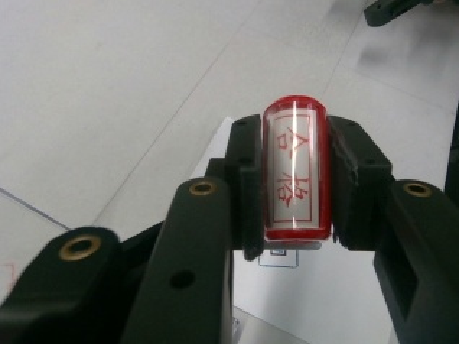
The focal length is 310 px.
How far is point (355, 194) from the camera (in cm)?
8.4
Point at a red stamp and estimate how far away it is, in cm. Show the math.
Pixel: (296, 172)
Endpoints: (294, 95), (298, 241)
Size in the image = sqrt((298 - 294)**2 + (241 - 95)**2) = 146 px
Real size ~ 4.8 cm
Distance from the camera = focal length * real size / size in the image = 310 * 4.8 / 146 = 10.2 cm
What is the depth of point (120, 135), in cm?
21.4
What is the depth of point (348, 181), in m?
0.087
